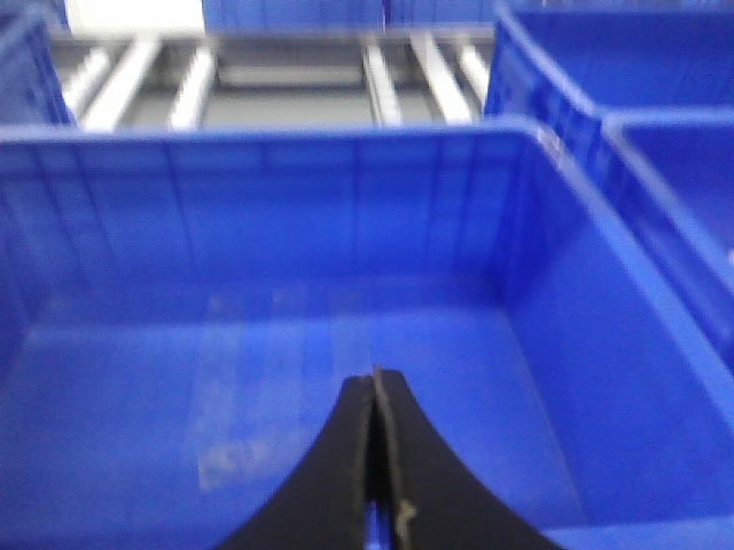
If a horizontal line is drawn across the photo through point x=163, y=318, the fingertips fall below it.
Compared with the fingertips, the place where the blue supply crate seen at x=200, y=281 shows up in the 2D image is higher.
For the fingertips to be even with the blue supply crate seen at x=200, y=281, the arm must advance 36.3 cm.
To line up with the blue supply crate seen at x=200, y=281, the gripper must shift left.
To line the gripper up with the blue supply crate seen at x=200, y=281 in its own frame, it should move 15.0 cm left and 12.0 cm down.
